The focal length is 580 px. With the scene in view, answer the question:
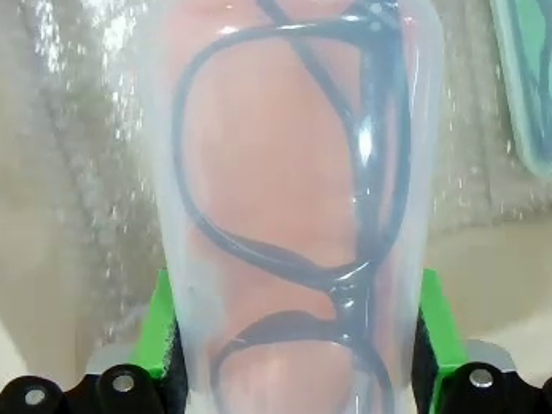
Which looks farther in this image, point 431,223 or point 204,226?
point 431,223

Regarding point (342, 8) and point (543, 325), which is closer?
point (342, 8)

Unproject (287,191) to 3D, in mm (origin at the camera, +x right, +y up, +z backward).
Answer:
(2, 3, -115)

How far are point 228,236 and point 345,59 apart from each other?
0.04m

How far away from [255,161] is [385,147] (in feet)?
0.09

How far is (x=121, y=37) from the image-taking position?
0.898ft

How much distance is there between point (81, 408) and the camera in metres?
0.10

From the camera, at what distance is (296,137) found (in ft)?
0.36

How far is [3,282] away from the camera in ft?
0.73

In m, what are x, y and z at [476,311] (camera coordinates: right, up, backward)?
(0.088, -0.048, -0.244)

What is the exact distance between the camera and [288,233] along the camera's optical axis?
0.387 feet

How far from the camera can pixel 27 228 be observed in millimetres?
245

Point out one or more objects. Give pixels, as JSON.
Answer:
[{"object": "pale pink translucent glasses case", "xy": [293, 193]}]

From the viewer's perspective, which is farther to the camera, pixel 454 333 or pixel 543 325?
pixel 543 325

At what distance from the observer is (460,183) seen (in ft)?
0.98

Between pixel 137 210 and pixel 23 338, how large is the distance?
103 mm

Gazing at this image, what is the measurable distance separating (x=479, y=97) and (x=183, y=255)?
21.2 centimetres

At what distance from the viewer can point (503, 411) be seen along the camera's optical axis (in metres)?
0.09
